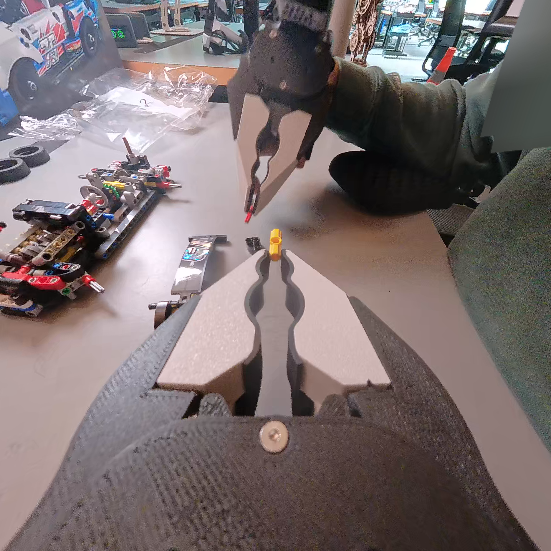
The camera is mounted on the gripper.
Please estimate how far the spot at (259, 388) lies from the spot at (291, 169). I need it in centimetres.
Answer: 18.8 centimetres
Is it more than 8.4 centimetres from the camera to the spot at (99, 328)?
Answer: Yes
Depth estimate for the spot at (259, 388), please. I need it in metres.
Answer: 0.167 metres
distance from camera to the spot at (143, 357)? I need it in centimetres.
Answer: 7.1 centimetres
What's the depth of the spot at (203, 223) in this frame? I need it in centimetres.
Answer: 28.0 centimetres
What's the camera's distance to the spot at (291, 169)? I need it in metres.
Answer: 0.222 metres
